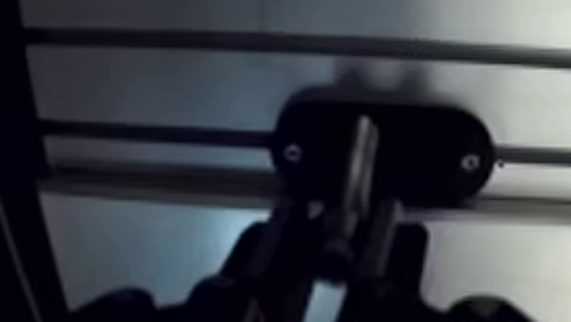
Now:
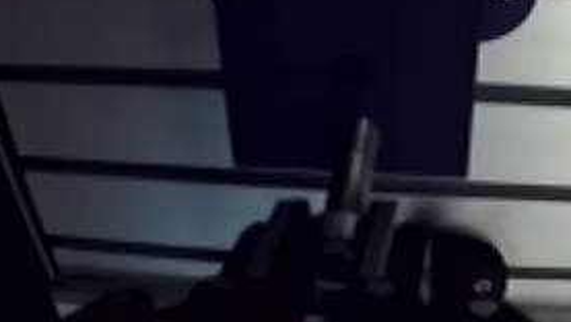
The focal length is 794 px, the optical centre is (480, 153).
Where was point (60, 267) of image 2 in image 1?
[51, 159]
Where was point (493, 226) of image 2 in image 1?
[479, 96]
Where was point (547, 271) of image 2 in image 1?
[536, 153]
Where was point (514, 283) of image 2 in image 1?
[503, 167]
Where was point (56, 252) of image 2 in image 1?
[48, 142]
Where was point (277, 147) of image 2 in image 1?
out of view
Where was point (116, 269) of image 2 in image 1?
[104, 160]
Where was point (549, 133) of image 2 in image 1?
out of view
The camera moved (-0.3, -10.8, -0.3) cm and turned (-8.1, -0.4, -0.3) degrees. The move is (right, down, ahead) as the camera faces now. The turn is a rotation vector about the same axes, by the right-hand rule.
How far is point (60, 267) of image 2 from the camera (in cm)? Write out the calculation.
Match in image 1: (51, 159)
Lens distortion: too large to triangulate
Depth by eye ≈ 37.0 cm
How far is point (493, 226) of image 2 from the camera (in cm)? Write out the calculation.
Match in image 1: (479, 96)
Lens distortion: small
With the camera's turn undone = (479, 96) rotated by (8.1, 0.4, 0.3) degrees = (485, -19)
Disparity in y = -19 − 226 = -245 px
Pixels from centre = -19 − 153 = -172 px
Depth = (focal length × move down − pixels from centre × move ahead) / disparity = (794 × (-10.8) − (-172) × (-0.3)) / (-245) = (-8575.2 − 51.6) / (-245) = -8626.8 / (-245) = 35.2 cm
